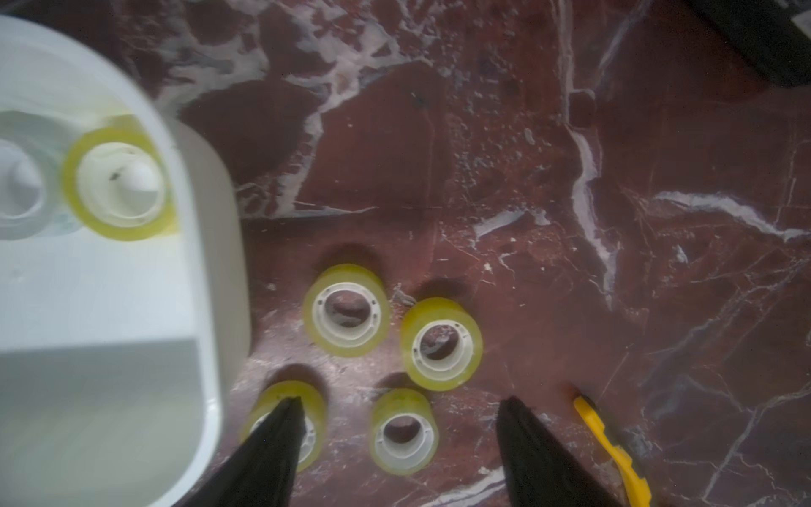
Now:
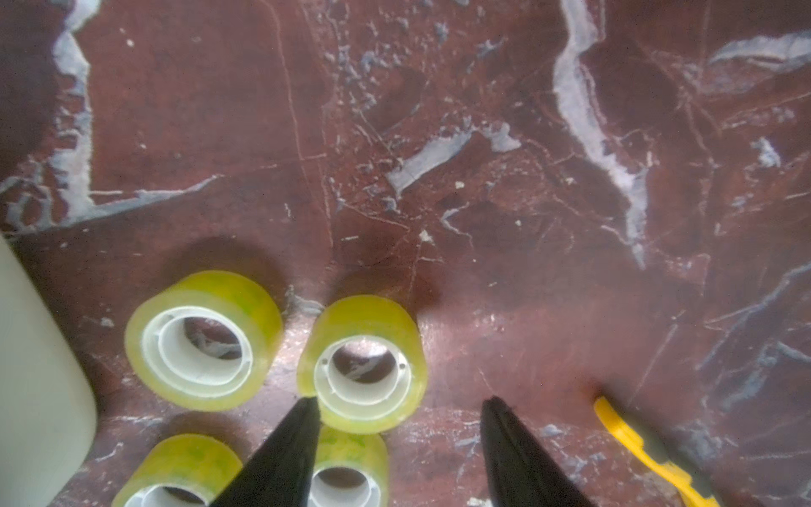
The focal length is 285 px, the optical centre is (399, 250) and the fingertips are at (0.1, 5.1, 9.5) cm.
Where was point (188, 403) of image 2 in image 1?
[329, 348]
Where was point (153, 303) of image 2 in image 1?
[327, 277]
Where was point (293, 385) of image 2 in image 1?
[390, 350]
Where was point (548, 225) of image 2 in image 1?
[559, 273]
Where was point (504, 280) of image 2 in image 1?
[529, 303]
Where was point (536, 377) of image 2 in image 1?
[539, 375]
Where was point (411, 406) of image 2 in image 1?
[468, 374]
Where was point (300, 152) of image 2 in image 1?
[426, 203]
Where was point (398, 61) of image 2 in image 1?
[492, 165]
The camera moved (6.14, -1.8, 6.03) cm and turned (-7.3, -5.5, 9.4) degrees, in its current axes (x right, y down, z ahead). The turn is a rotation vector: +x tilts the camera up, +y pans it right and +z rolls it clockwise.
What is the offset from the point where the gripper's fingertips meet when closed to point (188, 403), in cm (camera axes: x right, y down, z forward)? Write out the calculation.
Match in image 1: (329, 348)
Lens distortion: small
Corrected for the turn = (329, 348) rotated by (7.3, 5.5, -9.4) degrees = (372, 315)
Disparity in x = 372 - 188 = 184 px
Pixels from centre = 372 - 399 = -27 px
Depth = (focal length · move right - pixels from centre · move ahead) / disparity = (285 · 6.14 - (-27) · 6.03) / 184 = (1749.9 - (-162.81)) / 184 = 1912.71 / 184 = 10.4 cm
Right of the camera ≈ -7.7 cm
Down from the camera ≈ 5.2 cm
From the fingertips = (right, down, depth) - fingertips = (-7.7, 5.2, 10.4) - (0.1, 5.1, 9.5) = (-7.8, 0.1, 0.9) cm
Between the fingers? no
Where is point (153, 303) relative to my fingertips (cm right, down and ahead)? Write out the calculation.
Match in image 1: (327, 277)
Lens distortion: small
Corrected for the turn = (327, 277) rotated by (7.3, 5.5, -9.4) degrees = (358, 249)
Disparity in x = 358 - 153 = 205 px
Pixels from centre = 358 - 399 = -41 px
Depth = (focal length · move right - pixels from centre · move ahead) / disparity = (285 · 6.14 - (-41) · 6.03) / 205 = (1749.9 - (-247.23)) / 205 = 1997.13 / 205 = 9.7 cm
Right of the camera = (x - centre x) · depth / focal length = (153 - 399) · 9.7 / 285 = -8.4 cm
Down from the camera = (y - centre y) · depth / focal length = (303 - 250) · 9.7 / 285 = 1.8 cm
From the fingertips = (right, down, depth) - fingertips = (-8.4, 1.8, 9.7) - (0.1, 5.1, 9.5) = (-8.5, -3.3, 0.2) cm
Between the fingers? no
